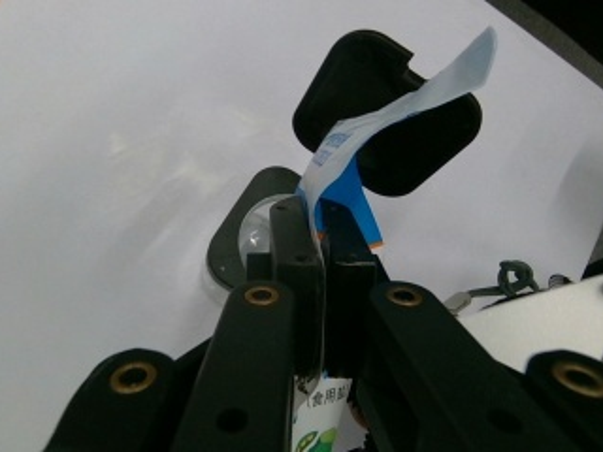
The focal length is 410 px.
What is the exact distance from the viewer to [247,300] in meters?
0.07

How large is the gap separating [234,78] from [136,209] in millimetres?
135

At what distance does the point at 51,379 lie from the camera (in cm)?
23.5

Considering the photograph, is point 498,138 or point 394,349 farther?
point 498,138

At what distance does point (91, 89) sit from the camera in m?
0.29

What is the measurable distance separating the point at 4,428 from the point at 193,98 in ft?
0.82

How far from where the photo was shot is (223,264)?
203mm

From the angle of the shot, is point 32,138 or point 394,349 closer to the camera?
point 394,349

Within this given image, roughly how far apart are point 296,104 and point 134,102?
128 mm

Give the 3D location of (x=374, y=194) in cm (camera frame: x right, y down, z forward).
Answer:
(5.7, -2.5, 33.4)

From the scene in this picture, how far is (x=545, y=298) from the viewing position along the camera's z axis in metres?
0.13

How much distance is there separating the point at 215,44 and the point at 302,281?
30.4cm

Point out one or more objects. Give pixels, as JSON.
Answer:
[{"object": "pale torn strip", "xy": [421, 93]}]

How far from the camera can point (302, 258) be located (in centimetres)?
8.7

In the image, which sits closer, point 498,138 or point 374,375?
point 374,375

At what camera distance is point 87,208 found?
0.27 meters

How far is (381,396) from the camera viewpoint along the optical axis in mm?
76

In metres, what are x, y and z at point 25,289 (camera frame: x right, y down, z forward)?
(-0.175, 0.040, 0.244)
